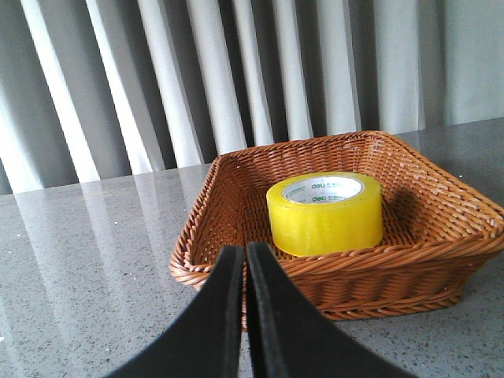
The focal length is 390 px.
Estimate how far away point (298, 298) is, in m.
0.080
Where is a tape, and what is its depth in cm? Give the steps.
Location: (324, 213)
Endpoints: (270, 220), (381, 204)
Size in pixels = √((381 − 270)² + (220 − 204)²) = 112 px
Physical size ≈ 10.3 cm
Depth = focal length × physical size ÷ size in pixels = 390 × 10.3 ÷ 112 = 35.9 cm
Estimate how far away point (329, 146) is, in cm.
54.9
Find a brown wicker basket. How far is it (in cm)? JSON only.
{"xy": [443, 228], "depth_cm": 33.1}
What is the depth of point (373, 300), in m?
0.281
